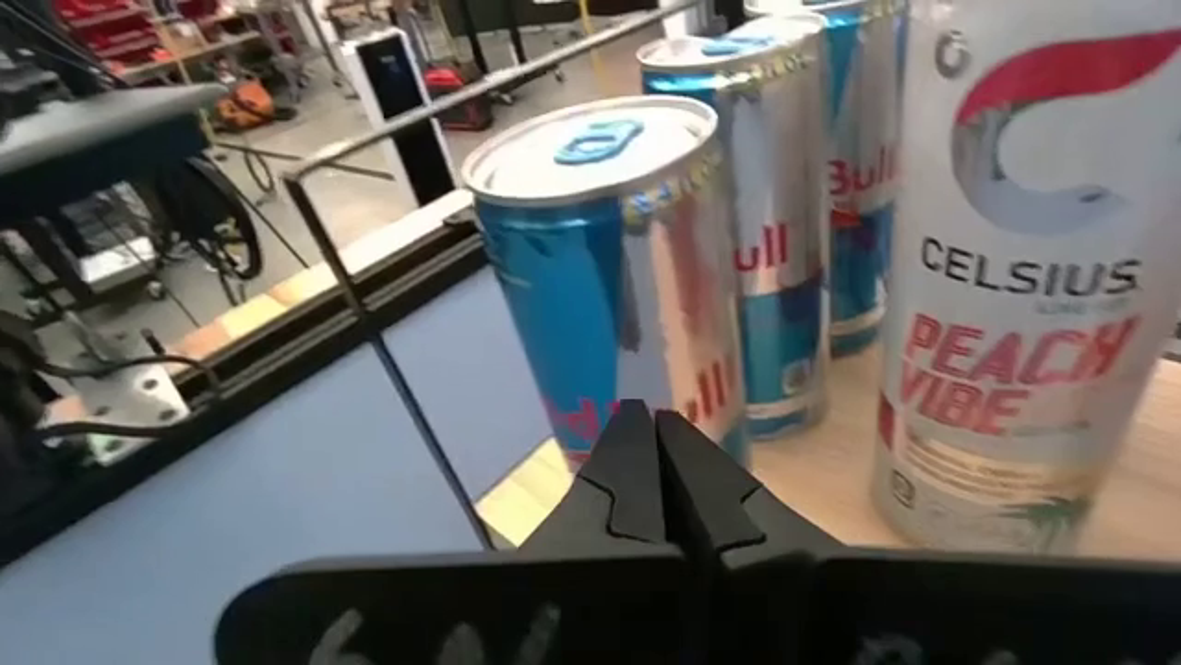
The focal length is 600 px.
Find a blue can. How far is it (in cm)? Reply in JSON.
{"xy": [748, 72], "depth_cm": 15.2}
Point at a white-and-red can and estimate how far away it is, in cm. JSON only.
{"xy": [1036, 279], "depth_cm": 11.1}
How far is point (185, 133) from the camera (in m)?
0.705
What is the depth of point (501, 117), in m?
3.787
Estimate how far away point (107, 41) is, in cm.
388.6
